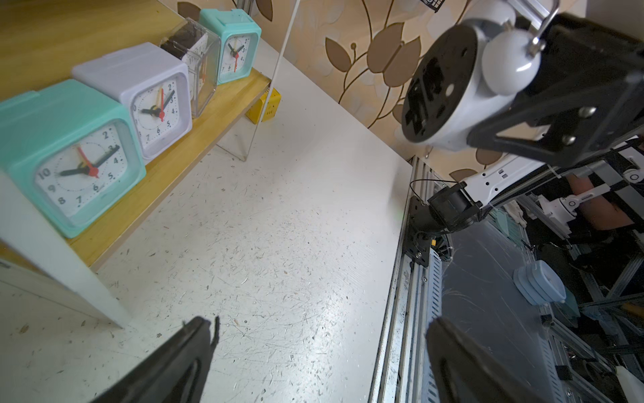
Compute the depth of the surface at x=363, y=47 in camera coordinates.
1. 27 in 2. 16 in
1
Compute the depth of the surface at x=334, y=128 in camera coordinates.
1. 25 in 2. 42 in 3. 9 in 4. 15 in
1
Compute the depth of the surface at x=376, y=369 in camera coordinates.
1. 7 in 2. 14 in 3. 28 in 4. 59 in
2
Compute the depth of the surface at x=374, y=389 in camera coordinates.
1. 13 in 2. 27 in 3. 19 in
1
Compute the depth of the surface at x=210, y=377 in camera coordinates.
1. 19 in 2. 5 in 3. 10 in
3
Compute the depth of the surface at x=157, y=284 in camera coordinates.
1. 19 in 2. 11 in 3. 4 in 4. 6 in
2
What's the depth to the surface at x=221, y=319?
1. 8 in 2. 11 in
2
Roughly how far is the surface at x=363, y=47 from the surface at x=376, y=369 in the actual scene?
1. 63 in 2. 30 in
2
